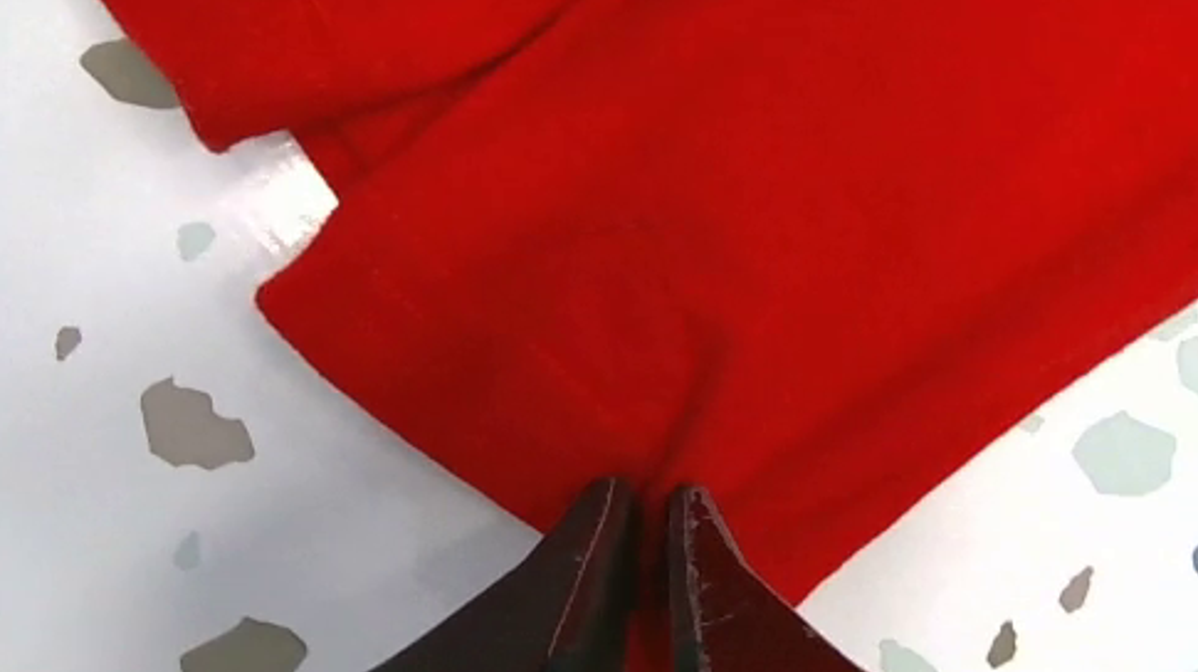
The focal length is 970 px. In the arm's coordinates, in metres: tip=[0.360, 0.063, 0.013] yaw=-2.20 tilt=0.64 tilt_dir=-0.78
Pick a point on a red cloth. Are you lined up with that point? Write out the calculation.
Red cloth: pixel (769, 100)
Going straight down, the gripper lands at: (644, 487)
Gap right in the picture ≈ 0.018 m
Gap up in the picture ≈ 0.060 m
Picture right, in the arm's axes = (cos(yaw), sin(yaw)) = (cos(-2.20), sin(-2.20)) = (-0.589, -0.808)
Picture up, in the arm's axes = (-sin(yaw), cos(yaw)) = (0.808, -0.589)
Move = gap right · picture right + gap up · picture up = 0.018 · (-0.589, -0.808) + 0.060 · (0.808, -0.589) = (0.038, -0.050) m
Goal = tip + move = (0.360, 0.063) + (0.038, -0.050) = (0.398, 0.013) m
Distance to move = √(0.038² + (-0.050)²) = 0.063 m
Lined up (within 0.02 m)? 0.063 ≥ 0.02, so no
